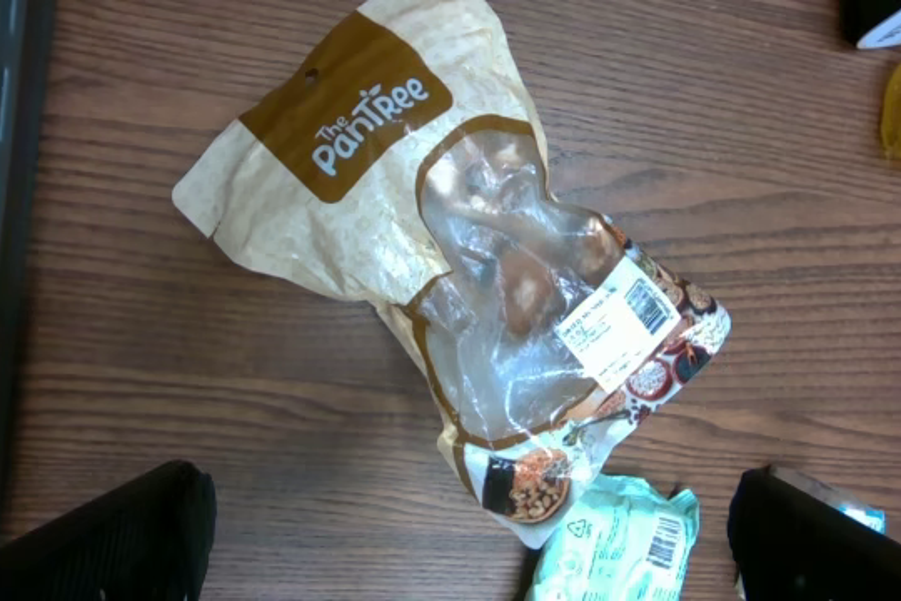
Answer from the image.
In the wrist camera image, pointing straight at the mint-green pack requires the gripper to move down.
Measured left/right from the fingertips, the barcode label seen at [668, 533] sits 9.9 centimetres right.
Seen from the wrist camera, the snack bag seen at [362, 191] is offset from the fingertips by 3.8 centimetres left.
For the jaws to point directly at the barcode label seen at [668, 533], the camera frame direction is down.
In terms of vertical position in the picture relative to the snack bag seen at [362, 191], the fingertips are further down.
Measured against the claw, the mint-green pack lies right.
